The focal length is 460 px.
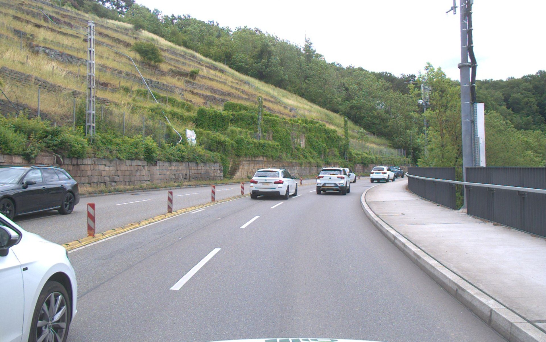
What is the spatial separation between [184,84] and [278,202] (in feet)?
131

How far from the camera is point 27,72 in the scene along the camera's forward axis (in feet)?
95.8

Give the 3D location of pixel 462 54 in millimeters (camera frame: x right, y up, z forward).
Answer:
(5677, 3324, 14088)

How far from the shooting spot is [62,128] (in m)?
23.5

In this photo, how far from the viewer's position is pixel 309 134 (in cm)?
6578

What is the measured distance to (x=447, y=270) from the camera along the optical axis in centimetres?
638

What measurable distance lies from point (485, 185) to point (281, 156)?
144 feet

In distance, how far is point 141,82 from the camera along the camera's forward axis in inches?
1814

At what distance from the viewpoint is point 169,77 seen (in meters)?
55.8

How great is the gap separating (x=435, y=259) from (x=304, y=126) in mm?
58394

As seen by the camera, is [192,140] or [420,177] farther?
[192,140]

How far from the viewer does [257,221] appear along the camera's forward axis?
13.5m

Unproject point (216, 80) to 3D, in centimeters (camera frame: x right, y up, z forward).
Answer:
(-928, 1270, 7015)

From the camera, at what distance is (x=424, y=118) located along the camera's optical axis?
88.9 ft

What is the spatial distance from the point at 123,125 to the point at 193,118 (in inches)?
644

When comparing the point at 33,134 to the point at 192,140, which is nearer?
the point at 33,134

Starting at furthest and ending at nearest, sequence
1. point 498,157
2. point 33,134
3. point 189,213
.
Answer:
1. point 498,157
2. point 33,134
3. point 189,213

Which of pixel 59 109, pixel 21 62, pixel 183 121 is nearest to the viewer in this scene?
pixel 59 109

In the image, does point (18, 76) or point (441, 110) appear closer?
point (441, 110)

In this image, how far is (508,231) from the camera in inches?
379

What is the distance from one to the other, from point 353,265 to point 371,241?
2474mm

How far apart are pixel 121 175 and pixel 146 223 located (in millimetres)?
14430

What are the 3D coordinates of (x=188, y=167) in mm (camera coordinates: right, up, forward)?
(-6665, 50, 34563)
